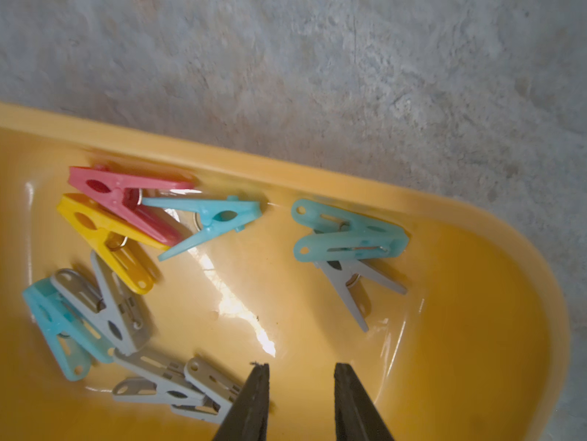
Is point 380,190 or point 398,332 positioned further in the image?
point 398,332

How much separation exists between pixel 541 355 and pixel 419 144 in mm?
91

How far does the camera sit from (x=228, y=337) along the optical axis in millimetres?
143

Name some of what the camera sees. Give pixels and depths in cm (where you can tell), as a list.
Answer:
- storage box [227, 153]
- yellow clothespin [109, 236]: 12.6 cm

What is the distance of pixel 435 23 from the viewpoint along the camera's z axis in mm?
115

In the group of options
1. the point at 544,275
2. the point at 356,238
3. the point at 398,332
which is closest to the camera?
the point at 544,275

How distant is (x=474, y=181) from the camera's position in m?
0.12

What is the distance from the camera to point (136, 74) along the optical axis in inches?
5.02

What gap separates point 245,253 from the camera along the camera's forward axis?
134 mm

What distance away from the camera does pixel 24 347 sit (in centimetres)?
14.7

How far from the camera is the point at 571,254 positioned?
0.415ft

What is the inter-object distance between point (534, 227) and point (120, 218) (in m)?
0.21

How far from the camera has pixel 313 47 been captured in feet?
0.39

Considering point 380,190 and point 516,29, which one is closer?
point 380,190

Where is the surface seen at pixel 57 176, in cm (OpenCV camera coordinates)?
(-12.3, -2.1, 13.4)

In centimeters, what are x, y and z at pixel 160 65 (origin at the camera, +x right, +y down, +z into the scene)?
(-6.5, -7.0, 12.6)

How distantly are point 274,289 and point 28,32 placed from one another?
0.17m
